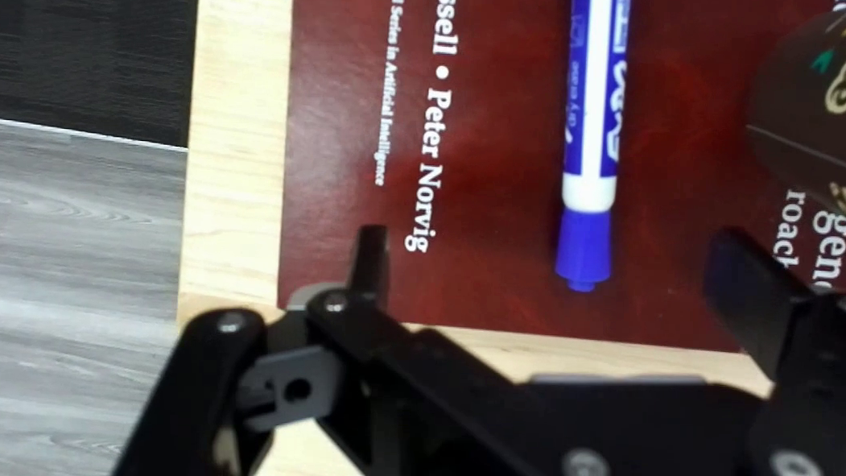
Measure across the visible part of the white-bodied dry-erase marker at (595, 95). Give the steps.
Real span ≈ 1.7 cm
Endpoints: (568, 93), (623, 98)
Span in pixels = √((623 - 568)² + (98 - 93)²) = 55 px
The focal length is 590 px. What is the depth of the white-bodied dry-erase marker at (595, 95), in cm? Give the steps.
Distance from the camera = focal length × real span / span in pixels = 590 × 1.7 / 55 = 18.2 cm
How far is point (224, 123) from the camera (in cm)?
24.1
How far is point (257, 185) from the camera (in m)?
0.25
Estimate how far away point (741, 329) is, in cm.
14.3
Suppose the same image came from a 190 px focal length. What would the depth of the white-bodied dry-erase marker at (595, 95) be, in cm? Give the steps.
Distance from the camera = focal length × real span / span in pixels = 190 × 1.7 / 55 = 5.9 cm
